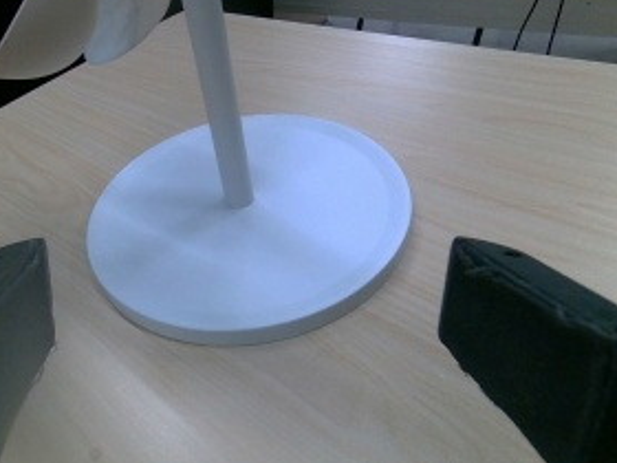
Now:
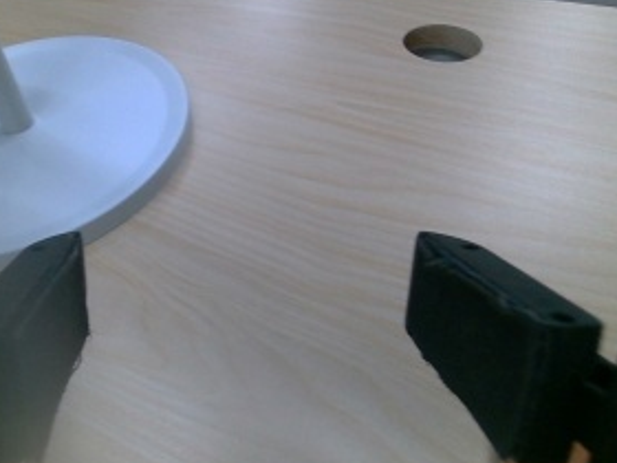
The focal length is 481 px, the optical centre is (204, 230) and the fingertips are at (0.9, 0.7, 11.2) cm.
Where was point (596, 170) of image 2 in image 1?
out of view
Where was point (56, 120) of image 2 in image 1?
[275, 198]
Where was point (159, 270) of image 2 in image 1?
[397, 367]
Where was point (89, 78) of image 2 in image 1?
[303, 157]
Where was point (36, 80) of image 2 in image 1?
[254, 155]
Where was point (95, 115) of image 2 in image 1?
[315, 197]
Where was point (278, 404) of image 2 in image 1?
out of view
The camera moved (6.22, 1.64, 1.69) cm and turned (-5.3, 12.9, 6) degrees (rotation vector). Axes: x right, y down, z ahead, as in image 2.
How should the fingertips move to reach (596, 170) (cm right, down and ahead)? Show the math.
In image 1: out of view, so can't triangulate
Estimated depth ≈ 23.1 cm
Right of the camera ≈ 19.1 cm
Down from the camera ≈ -2.9 cm
Offset = (right, down, depth) - fingertips = (19.1, -2.9, 23.1) - (0.9, 0.7, 11.2) = (18.2, -3.6, 11.9) cm
Between the fingers? no
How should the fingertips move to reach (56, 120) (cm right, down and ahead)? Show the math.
In image 1: (275, 198)
Lens distortion: small
With the camera's turn undone = (275, 198) rotated by (5.3, -12.9, -6) degrees = (160, 152)
Disparity in x = 160 - 56 = 104 px
Pixels from centre = 160 - 204 = -44 px
Depth = (focal length * move right - pixels from centre * move ahead) / disparity = (481 * 6.22 - (-44) * 1.69) / 104 = (2991.82 - (-74.36)) / 104 = 3066.18 / 104 = 29.5 cm
Right of the camera = (x - centre x) * depth / focal length = (56 - 204) * 29.5 / 481 = -9.1 cm
Down from the camera = (y - centre y) * depth / focal length = (120 - 230) * 29.5 / 481 = -6.7 cm
Offset = (right, down, depth) - fingertips = (-9.1, -6.7, 29.5) - (0.9, 0.7, 11.2) = (-10.0, -7.4, 18.3) cm
Between the fingers? no
